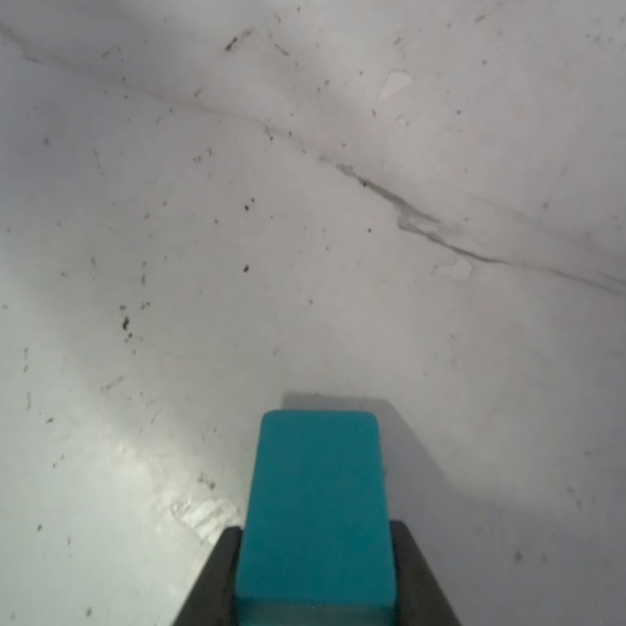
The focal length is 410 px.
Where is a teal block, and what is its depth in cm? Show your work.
Position in the image: (313, 567)
Edges: (242, 541), (392, 547)
Size in the image = sqrt((392 - 242)^2 + (547 - 541)^2) = 150 px
Real size ≈ 2.9 cm
Distance from the camera = focal length * real size / size in the image = 410 * 2.9 / 150 = 7.9 cm
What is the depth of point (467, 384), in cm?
11.0
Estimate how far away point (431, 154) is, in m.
0.118
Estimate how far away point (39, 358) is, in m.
0.121
